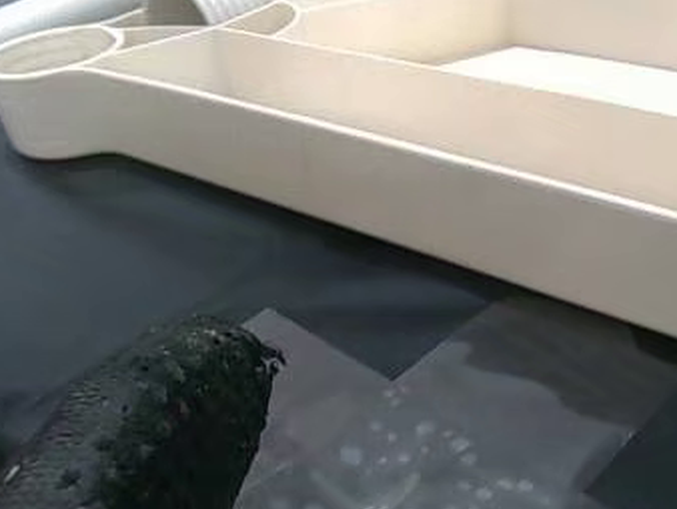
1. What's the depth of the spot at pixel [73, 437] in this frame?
roughly 7.2cm
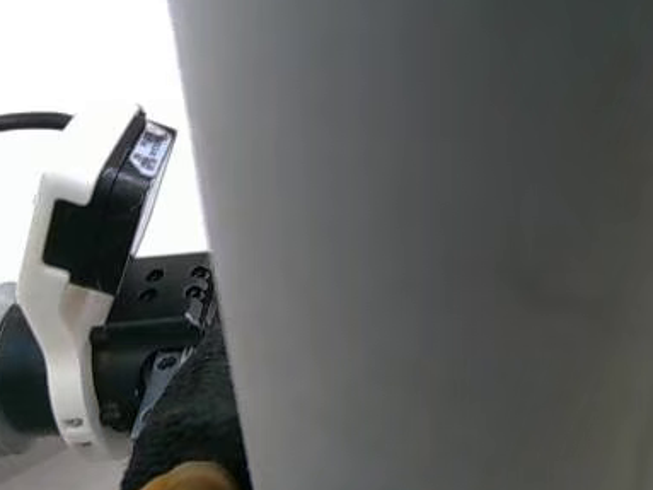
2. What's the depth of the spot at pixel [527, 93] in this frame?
roughly 4.1cm
